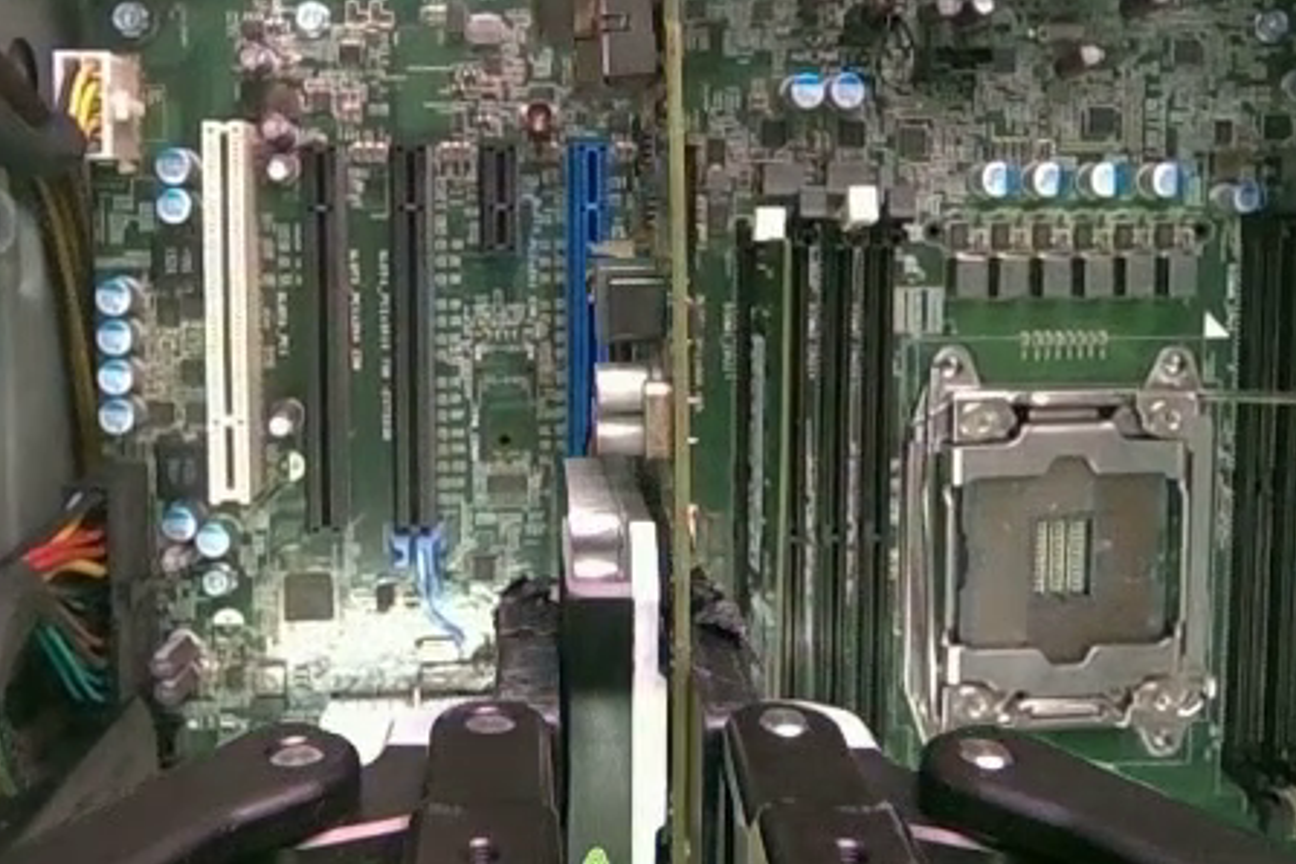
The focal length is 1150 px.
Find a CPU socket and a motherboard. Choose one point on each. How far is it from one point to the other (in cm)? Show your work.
CPU socket: pixel (1056, 503), depth ≈ 27.5 cm
Motherboard: pixel (1042, 198), depth ≈ 26.9 cm
Gap in the image plane ≈ 7.4 cm
Depth gap = 27.5 − 26.9 = 0.6 cm
Straight-line distance = √(gap in the image plane² + depth gap²) = √(7.4² + 0.6²) = 7.4 cm
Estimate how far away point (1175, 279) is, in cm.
26.9
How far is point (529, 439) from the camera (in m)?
0.272
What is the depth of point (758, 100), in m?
0.270
